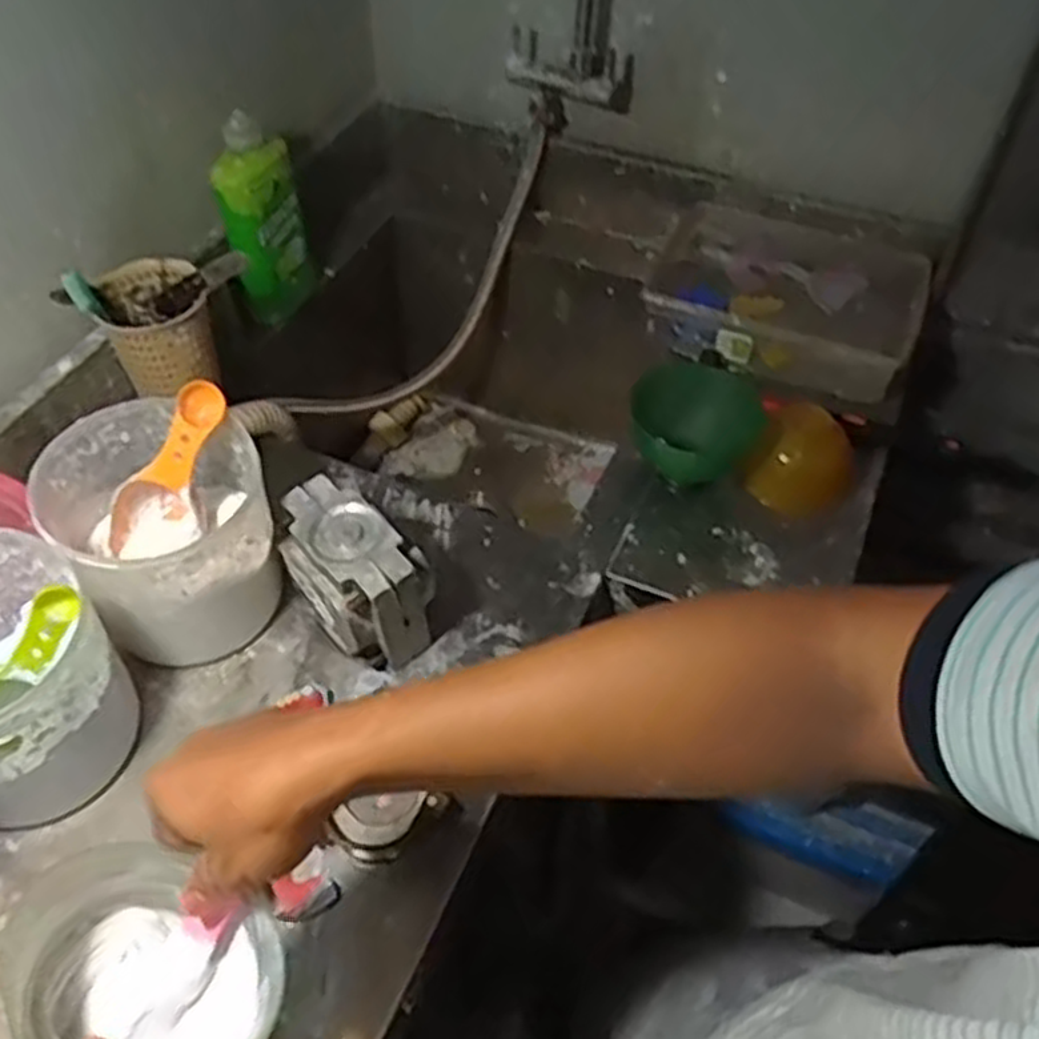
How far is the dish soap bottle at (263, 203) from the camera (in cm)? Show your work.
Edge pixels: (233, 110), (286, 319)
Real size ≈ 22.6 cm
Size in the image = √((286 - 233)² + (319 - 110)²) = 216 px
Focal length ≈ 930 px
Distance = focal length · real size / size in the image = 930 · 22.6 / 216 = 97.3 cm
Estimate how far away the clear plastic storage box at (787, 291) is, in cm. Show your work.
Edge pixels: (651, 267), (919, 334)
Real size ≈ 30.0 cm
Size in the image = √((919 - 651)² + (334 - 267)²) = 276 px
Distance = focal length · real size / size in the image = 930 · 30.0 / 276 = 101.1 cm
